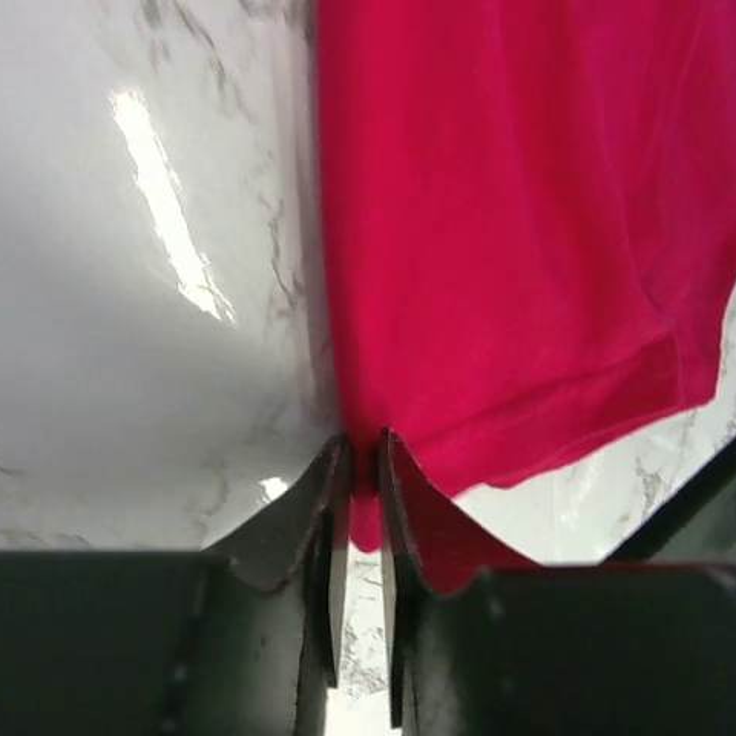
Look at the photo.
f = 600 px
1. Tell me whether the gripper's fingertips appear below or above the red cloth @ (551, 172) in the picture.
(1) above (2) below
2
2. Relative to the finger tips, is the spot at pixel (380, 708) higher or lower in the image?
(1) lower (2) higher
1
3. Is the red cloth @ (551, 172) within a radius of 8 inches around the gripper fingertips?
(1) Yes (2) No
1
